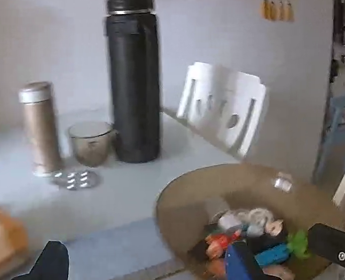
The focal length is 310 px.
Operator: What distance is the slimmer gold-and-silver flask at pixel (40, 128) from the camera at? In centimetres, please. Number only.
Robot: 59.6
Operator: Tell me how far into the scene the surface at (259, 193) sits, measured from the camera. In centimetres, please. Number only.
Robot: 50.7
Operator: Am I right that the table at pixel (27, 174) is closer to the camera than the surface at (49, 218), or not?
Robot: no
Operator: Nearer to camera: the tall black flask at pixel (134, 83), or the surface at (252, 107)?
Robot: tall black flask at pixel (134, 83)
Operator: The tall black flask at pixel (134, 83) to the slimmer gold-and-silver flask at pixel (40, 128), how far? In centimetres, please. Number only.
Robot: 21.3
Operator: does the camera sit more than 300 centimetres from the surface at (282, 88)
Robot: no
